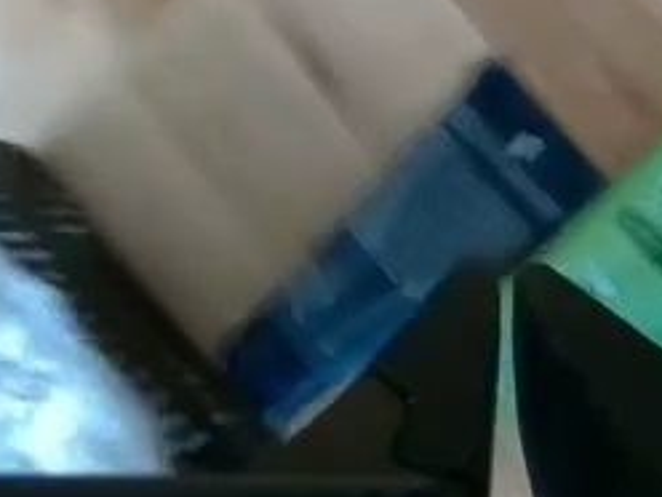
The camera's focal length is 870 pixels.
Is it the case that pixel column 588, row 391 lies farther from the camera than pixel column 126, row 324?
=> No
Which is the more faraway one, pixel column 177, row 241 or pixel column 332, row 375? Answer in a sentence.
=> Of pixel column 177, row 241 and pixel column 332, row 375, the one sitting further away is pixel column 177, row 241.
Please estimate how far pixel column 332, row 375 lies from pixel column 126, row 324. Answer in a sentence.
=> The actual distance between pixel column 332, row 375 and pixel column 126, row 324 is close to 2.3 inches.
